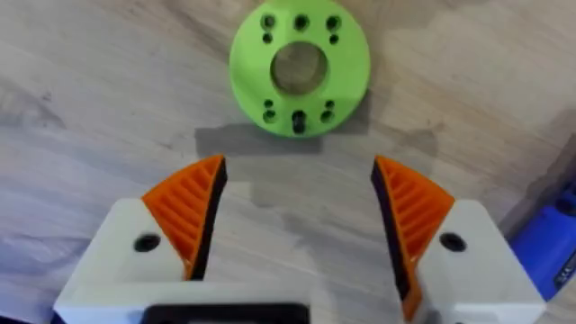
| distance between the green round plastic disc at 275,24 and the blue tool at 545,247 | 26.5 cm |
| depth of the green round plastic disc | 19.5 cm |
